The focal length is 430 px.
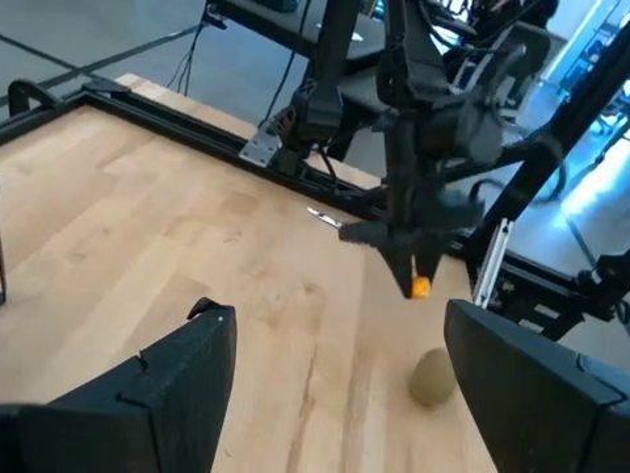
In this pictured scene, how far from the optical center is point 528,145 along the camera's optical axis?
0.65m

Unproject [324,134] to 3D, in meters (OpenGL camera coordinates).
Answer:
(0.016, 0.168, -0.705)

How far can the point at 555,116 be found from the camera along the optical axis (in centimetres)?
62.7

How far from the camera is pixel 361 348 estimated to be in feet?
1.72

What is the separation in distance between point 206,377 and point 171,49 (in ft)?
12.47

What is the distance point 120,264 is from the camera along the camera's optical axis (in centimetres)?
48.9

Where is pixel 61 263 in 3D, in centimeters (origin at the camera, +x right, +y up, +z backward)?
(-28.3, -3.0, -46.1)

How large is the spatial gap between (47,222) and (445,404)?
0.52 meters

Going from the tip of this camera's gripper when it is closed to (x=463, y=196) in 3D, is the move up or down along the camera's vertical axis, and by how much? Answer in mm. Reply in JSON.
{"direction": "up", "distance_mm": 63}

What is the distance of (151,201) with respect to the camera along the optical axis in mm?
593

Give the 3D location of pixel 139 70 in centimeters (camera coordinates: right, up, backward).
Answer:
(-120.7, 114.3, -288.2)

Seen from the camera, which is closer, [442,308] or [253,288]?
[253,288]

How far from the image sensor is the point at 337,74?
661 millimetres

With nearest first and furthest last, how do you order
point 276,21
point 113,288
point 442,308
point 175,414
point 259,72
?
point 175,414, point 113,288, point 442,308, point 276,21, point 259,72

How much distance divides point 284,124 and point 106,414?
2.293ft

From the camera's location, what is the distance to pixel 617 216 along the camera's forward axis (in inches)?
157.56

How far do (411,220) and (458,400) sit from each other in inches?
8.97

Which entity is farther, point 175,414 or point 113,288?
point 113,288

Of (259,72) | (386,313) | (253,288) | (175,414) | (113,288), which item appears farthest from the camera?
(259,72)

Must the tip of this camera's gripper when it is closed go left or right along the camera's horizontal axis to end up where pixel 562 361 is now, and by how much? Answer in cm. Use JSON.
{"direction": "right", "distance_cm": 3.6}

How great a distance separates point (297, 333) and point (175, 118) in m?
0.48

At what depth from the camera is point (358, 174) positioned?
0.86 metres

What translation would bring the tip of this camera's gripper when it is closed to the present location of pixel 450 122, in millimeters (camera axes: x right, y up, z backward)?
(125, 130, -307)

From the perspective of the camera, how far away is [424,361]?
1.651ft

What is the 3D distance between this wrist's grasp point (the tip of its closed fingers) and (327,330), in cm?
42.9

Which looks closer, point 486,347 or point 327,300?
point 486,347

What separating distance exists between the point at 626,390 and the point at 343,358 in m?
0.46
